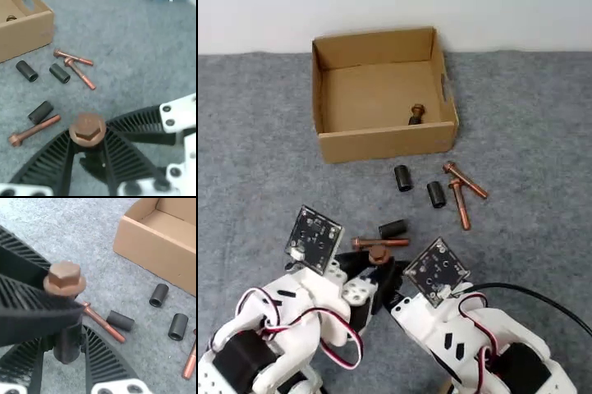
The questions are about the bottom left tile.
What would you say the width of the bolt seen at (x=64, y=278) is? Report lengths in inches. Approx. 0.7 inches
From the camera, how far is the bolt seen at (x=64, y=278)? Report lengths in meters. Approx. 0.074 meters
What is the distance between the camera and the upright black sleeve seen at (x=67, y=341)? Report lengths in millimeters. Approx. 115 millimeters
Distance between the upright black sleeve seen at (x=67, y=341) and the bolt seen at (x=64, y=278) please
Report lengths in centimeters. Approx. 5.4 centimeters
